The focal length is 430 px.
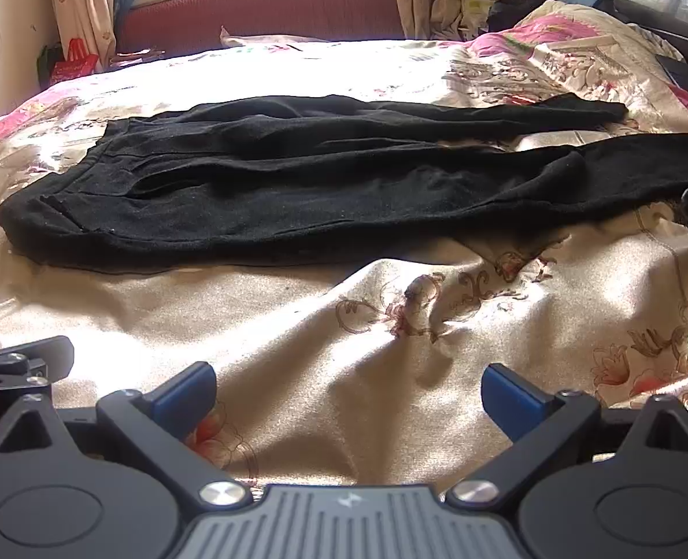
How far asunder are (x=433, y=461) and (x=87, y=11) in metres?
2.652

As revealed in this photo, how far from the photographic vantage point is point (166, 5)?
186.4 cm

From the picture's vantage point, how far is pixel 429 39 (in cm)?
191.6

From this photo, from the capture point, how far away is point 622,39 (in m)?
0.653

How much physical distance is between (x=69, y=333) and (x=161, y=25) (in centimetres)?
234.8

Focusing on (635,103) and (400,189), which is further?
(635,103)

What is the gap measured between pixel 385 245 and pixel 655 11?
116.1 cm

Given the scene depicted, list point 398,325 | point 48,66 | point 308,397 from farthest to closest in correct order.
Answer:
point 48,66 → point 398,325 → point 308,397

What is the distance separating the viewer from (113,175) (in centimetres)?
41.6

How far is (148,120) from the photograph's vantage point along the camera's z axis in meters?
0.564

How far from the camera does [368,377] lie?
209 mm

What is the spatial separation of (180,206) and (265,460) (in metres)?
0.248

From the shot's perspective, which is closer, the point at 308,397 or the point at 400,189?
the point at 308,397

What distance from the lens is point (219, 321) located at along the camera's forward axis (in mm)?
250

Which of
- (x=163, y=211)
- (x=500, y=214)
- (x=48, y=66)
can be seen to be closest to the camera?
(x=500, y=214)

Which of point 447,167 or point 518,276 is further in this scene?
point 447,167

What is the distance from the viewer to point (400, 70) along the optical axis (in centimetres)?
76.6

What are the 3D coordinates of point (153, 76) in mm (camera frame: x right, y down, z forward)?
(-513, -538, 980)

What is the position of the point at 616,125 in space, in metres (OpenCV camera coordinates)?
(0.401, -0.223, 0.510)

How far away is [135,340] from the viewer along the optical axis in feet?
0.781

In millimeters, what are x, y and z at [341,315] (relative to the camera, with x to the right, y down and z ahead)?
(-1, 20, 236)

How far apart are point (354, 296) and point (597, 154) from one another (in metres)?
0.360

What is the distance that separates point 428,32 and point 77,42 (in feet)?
6.418
